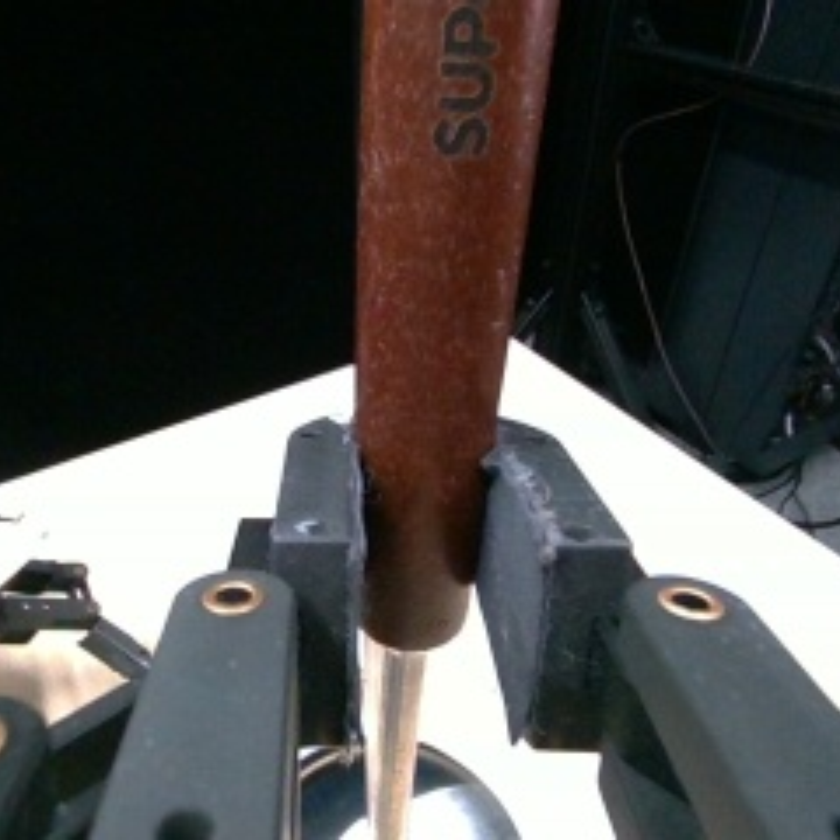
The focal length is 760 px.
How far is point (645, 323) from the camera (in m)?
1.48
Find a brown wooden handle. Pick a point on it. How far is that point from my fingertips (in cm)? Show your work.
Where the fingertips would meet: pixel (401, 463), depth ≈ 11.2 cm
Brown wooden handle: pixel (460, 54), depth ≈ 6.7 cm
Forward = object depth − fingertip depth = 6.7 − 11.2 = -4.5 cm
Right of the fingertips ≈ 0.2 cm
Down from the fingertips ≈ -3.9 cm
Straight-line distance = √(forward² + right² + down²) = √((-4.5)² + 0.2² + (-3.9)²) = 6.0 cm
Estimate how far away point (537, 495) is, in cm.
8.0
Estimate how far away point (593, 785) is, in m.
0.37
